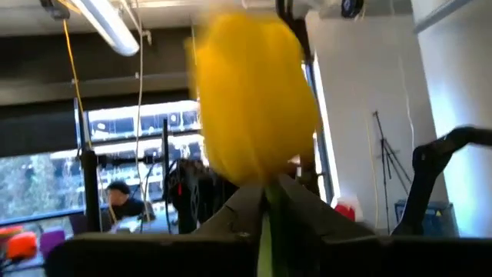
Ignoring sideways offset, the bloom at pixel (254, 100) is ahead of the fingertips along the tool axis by 9 mm.
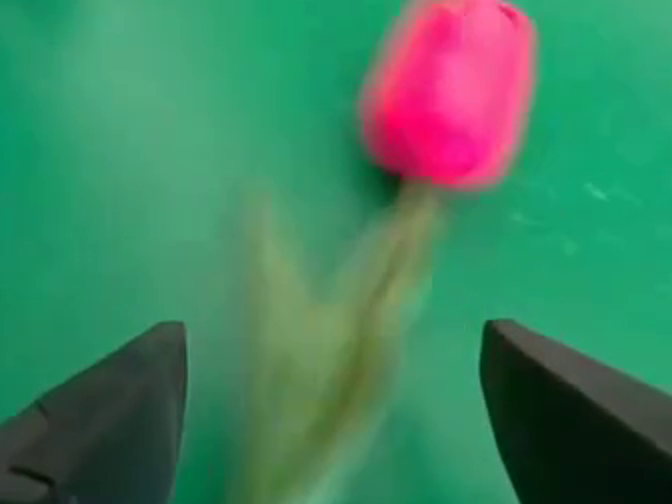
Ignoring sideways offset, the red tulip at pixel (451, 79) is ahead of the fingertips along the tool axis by 45 mm.
